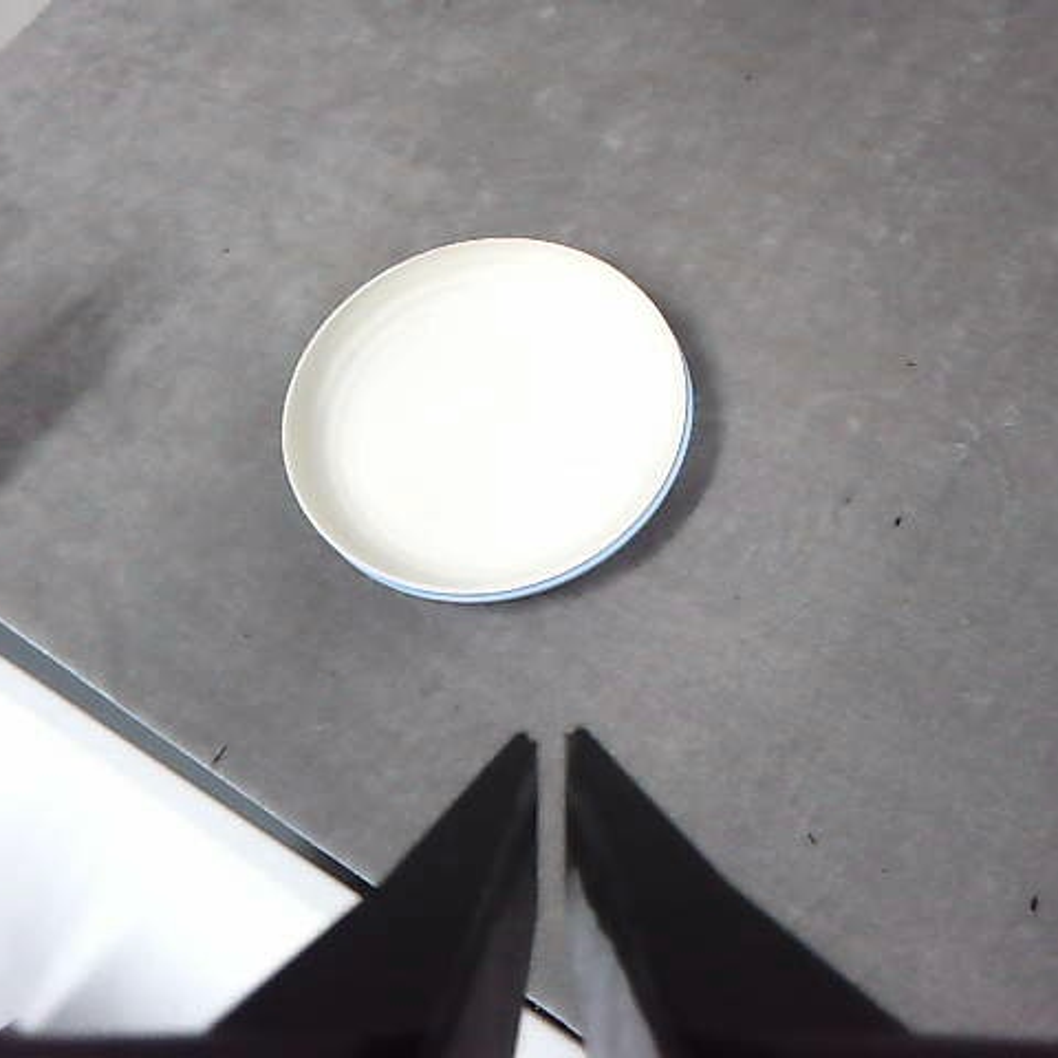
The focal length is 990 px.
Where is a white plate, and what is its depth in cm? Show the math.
Pixel: (488, 408)
Edge pixels: (305, 511), (668, 329)
Apparent span = √((668 - 305)² + (511 - 329)²) = 406 px
Physical span ≈ 20.1 cm
Distance = focal length · physical span / apparent span = 990 · 20.1 / 406 = 49.0 cm
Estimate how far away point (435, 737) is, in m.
0.447
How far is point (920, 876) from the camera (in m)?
0.382
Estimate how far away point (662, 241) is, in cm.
55.4
